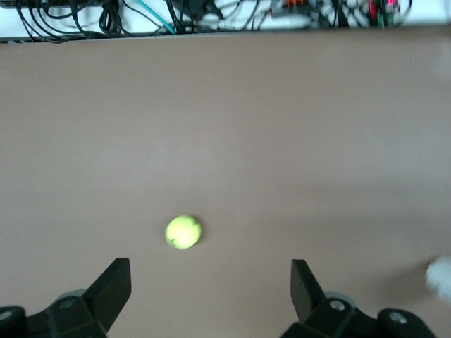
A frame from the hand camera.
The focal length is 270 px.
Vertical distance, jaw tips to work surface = 44.2 centimetres.
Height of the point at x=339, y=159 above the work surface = 0.0 centimetres.
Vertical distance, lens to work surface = 60.5 centimetres.
